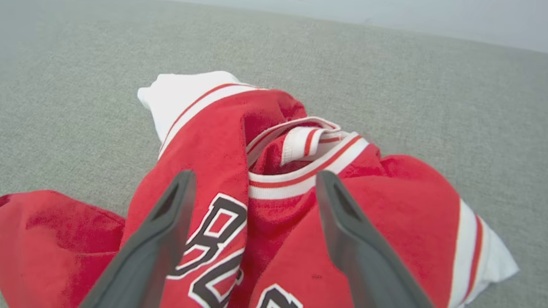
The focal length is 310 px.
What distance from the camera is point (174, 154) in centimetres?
18.8

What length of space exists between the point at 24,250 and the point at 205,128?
118 mm

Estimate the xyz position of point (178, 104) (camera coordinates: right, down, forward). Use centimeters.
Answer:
(-7.0, -3.7, 21.8)

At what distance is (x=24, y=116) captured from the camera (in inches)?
11.01

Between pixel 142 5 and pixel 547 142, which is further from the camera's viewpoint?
pixel 142 5

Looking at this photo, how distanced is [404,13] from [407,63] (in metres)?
0.270

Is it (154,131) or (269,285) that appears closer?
(269,285)

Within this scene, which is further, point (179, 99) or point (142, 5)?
point (142, 5)

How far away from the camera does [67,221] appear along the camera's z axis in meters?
0.160

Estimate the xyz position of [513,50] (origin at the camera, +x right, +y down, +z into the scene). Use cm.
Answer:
(27.3, -11.8, 35.9)

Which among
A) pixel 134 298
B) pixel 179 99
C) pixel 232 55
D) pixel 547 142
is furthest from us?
pixel 232 55

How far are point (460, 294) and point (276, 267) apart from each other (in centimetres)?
9.0

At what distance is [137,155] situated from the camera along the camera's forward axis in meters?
0.246

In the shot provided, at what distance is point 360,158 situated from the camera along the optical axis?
19.9 centimetres

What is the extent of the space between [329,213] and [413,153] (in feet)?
0.585

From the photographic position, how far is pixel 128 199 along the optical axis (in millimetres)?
221

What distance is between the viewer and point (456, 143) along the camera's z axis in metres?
0.250

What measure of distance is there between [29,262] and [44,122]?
18.2 cm

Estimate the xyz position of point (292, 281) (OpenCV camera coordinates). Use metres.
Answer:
(0.009, 0.064, 0.151)

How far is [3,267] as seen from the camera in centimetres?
15.5

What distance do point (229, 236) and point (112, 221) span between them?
0.078 m

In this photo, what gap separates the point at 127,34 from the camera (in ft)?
1.229

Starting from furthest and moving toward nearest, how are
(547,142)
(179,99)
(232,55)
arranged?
(232,55) → (547,142) → (179,99)
